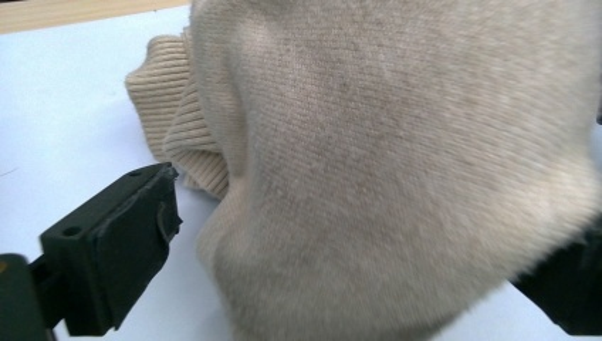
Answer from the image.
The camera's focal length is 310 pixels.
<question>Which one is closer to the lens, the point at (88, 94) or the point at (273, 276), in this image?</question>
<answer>The point at (273, 276)</answer>
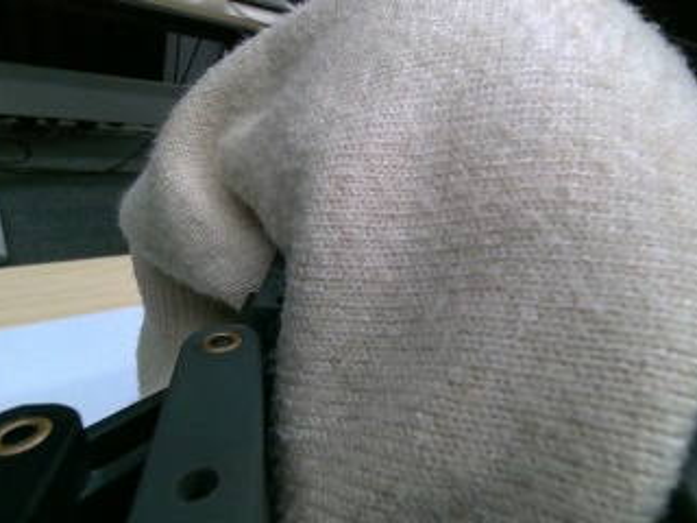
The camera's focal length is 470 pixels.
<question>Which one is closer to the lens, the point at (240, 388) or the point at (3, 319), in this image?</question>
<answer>The point at (240, 388)</answer>
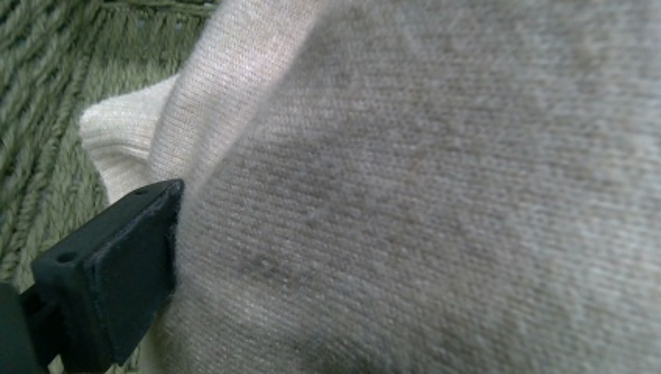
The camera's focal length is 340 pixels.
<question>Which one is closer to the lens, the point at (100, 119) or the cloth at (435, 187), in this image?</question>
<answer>The cloth at (435, 187)</answer>
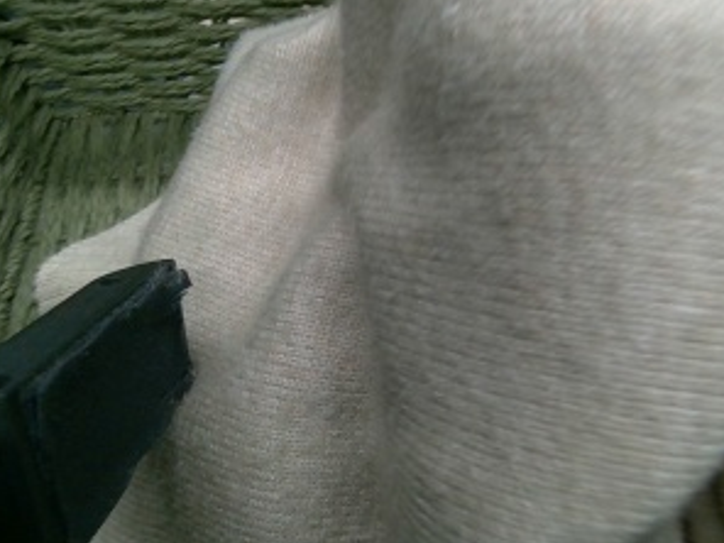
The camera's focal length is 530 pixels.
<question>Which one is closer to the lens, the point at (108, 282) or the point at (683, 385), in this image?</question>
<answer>The point at (683, 385)</answer>
